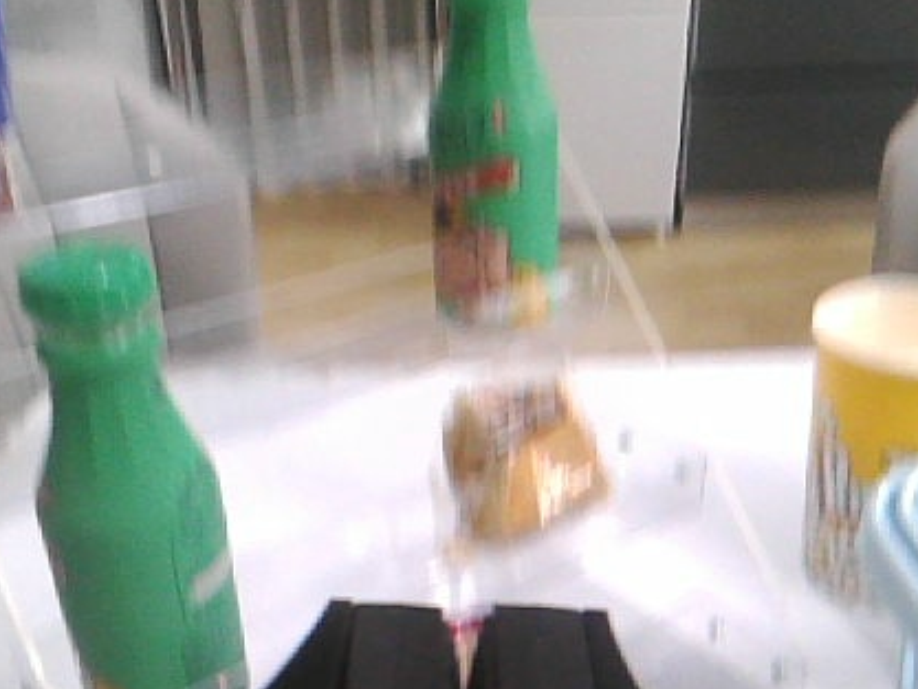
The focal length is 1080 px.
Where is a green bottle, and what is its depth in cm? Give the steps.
Location: (130, 518)
Edges: (37, 515), (214, 469)
Size in the image = √((214 − 37)² + (515 − 469)²) = 183 px
Actual size ≈ 6.3 cm
Distance from the camera = focal length × actual size ÷ size in the image = 1080 × 6.3 ÷ 183 = 37.2 cm
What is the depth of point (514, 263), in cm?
54.3
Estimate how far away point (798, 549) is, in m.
0.72
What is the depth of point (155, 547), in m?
0.39
